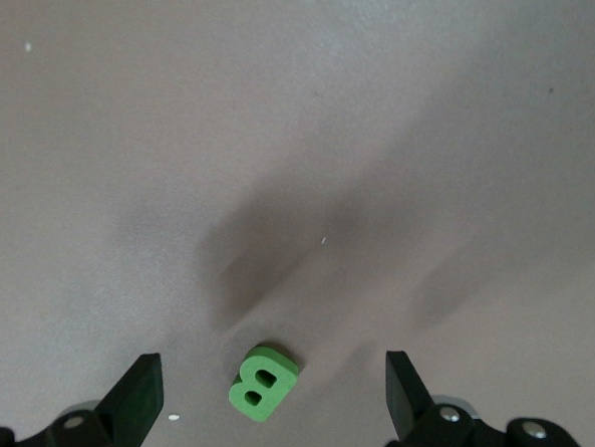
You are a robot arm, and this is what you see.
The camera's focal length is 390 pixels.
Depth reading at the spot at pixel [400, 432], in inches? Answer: 5.0
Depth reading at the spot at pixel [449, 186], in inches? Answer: 6.3
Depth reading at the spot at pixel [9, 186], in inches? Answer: 6.7
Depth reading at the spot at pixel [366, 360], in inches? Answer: 7.1
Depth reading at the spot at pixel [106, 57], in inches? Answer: 6.1
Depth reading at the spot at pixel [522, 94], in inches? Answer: 5.9
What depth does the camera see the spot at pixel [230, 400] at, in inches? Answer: 7.1
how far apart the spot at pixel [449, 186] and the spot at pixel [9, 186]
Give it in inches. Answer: 7.5
